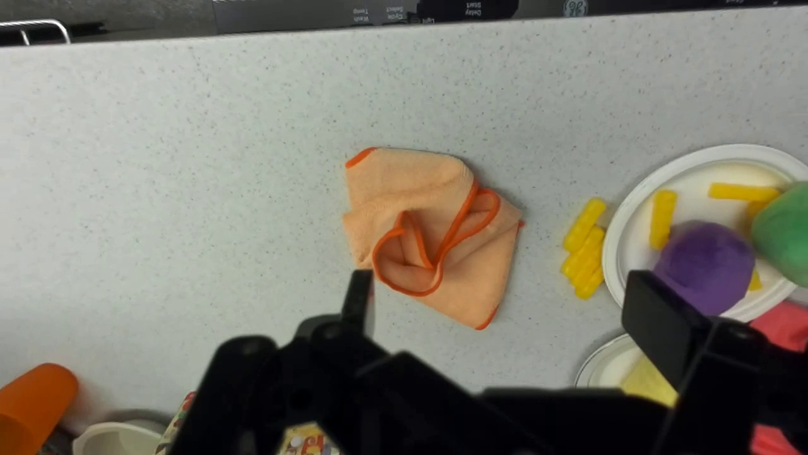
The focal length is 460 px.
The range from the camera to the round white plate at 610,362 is 46.9cm.
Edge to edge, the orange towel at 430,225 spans 16.4cm.
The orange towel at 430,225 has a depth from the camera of 39.8cm.
